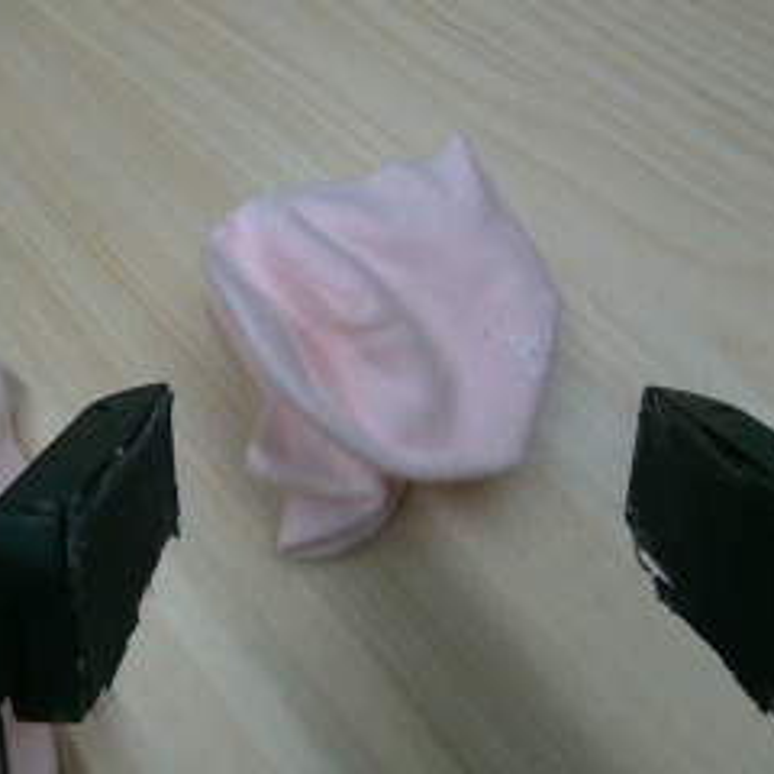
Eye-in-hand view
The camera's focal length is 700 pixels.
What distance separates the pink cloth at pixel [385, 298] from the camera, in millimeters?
Close to 137mm.
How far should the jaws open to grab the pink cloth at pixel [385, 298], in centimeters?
Best guess: 6.5cm.
